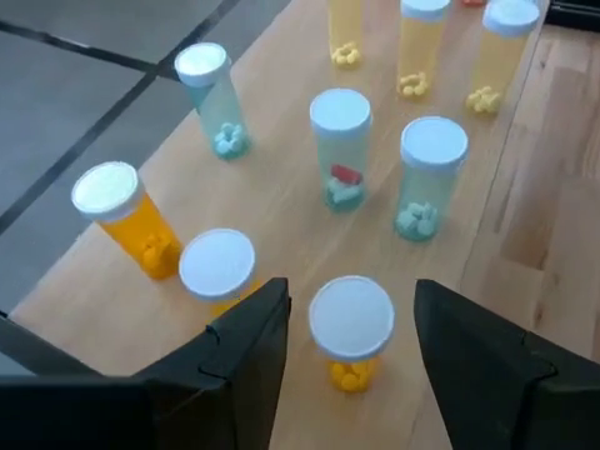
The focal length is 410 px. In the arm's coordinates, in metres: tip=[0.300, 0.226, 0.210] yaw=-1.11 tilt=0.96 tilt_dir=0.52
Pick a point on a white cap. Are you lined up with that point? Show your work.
White cap: at (351, 310)
Where the gripper would land if lowered straight down: (361, 322)
Gap right in the picture ~ -0.002 m
Gap up in the picture ~ 0.004 m
Picture right, in the arm's axes = (cos(yaw), sin(yaw)) = (cos(-1.11), sin(-1.11)) = (0.445, -0.896)
Picture up, in the arm's axes = (-sin(yaw), cos(yaw)) = (0.896, 0.445)
Move = gap right * picture right + gap up * picture up = -0.002 * (0.445, -0.896) + 0.004 * (0.896, 0.445) = (0.003, 0.004) m
Target = tip + move = (0.300, 0.226) + (0.003, 0.004) = (0.303, 0.230) m
Length of the move = sqrt(0.003**2 + 0.004**2) = 0.005 m
Lined up (within 0.02 m)? 0.005 < 0.02, so yes
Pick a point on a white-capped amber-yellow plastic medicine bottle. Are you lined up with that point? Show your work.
White-capped amber-yellow plastic medicine bottle: at (510, 20)
Where the gripper would land if lowered straight down: (361, 322)
Gap right in the picture ~ 0.085 m
Gap up in the picture ~ 0.155 m
Picture right, in the arm's axes = (cos(yaw), sin(yaw)) = (cos(-1.11), sin(-1.11)) = (0.445, -0.896)
Picture up, in the arm's axes = (-sin(yaw), cos(yaw)) = (0.896, 0.445)
Move = gap right * picture right + gap up * picture up = 0.085 * (0.445, -0.896) + 0.155 * (0.896, 0.445) = (0.177, -0.007) m
Target = tip + move = (0.300, 0.226) + (0.177, -0.007) = (0.477, 0.219) m
Length of the move = sqrt(0.177**2 + (-0.007)**2) = 0.177 m
Lined up (within 0.02 m)? 0.177 >= 0.02, so no
